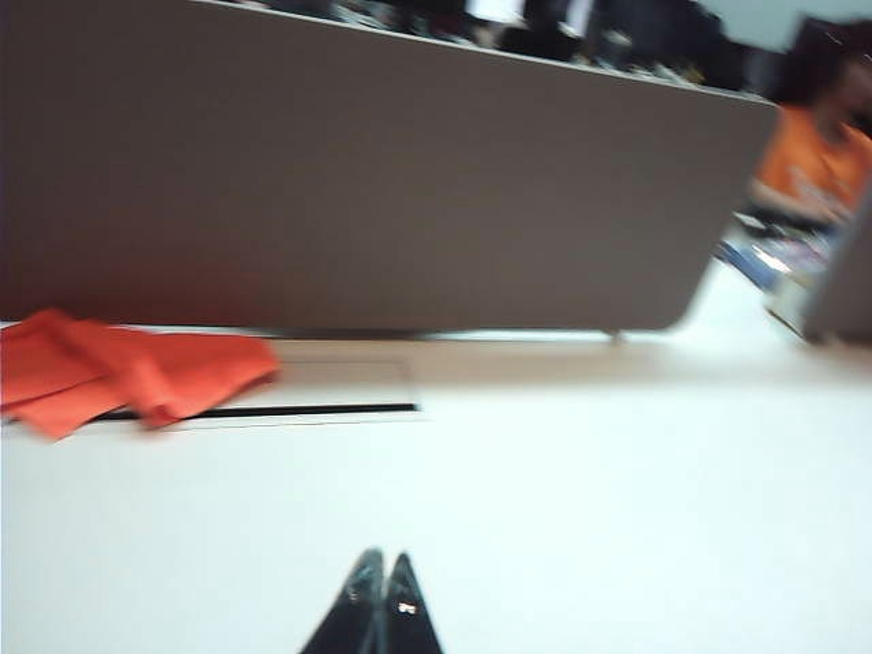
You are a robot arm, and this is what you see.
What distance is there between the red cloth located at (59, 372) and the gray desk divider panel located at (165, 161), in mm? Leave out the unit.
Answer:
228
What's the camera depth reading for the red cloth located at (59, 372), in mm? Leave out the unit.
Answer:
598
